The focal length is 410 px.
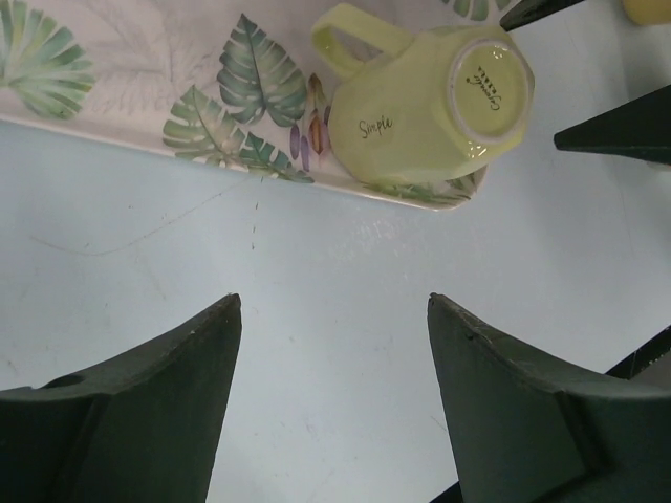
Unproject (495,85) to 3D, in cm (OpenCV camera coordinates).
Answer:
(7.4, -8.0, 19.2)

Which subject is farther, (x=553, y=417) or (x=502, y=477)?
(x=502, y=477)

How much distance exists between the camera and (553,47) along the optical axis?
338 mm

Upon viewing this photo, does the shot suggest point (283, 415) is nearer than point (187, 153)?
No

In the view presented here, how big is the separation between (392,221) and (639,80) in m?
0.281

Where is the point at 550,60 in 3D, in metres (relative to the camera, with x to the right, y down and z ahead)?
(0.177, -0.163, 0.339)

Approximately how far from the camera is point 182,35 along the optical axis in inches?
9.54

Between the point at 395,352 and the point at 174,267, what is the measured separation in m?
0.175

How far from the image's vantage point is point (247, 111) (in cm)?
26.0

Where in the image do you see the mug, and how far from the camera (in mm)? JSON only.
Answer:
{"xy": [429, 104], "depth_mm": 183}

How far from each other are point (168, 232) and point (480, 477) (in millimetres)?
225

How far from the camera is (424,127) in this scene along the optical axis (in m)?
0.193

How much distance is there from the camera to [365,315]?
12.18 inches

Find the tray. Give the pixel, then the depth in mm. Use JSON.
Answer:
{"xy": [127, 94], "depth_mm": 237}

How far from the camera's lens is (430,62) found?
7.11 inches

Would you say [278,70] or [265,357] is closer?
[278,70]

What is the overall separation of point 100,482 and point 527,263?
1.161ft

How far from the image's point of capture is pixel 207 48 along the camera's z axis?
0.812 ft

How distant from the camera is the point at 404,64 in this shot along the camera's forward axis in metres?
0.193
